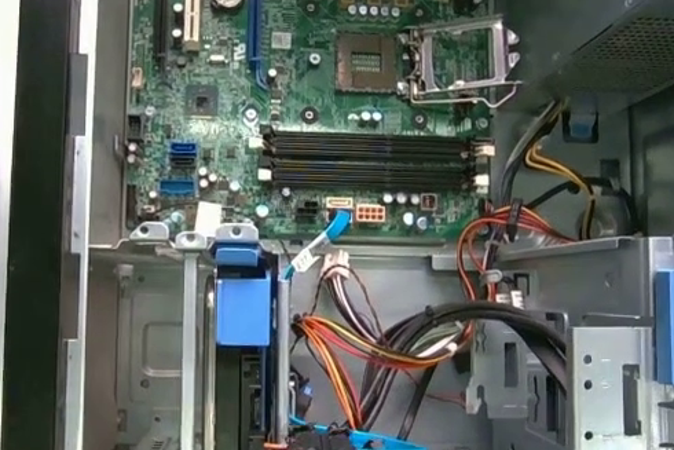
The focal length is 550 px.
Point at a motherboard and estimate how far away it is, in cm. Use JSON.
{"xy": [308, 55], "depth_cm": 36.8}
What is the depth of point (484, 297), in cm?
34.8
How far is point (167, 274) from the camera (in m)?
0.365
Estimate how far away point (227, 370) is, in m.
0.217
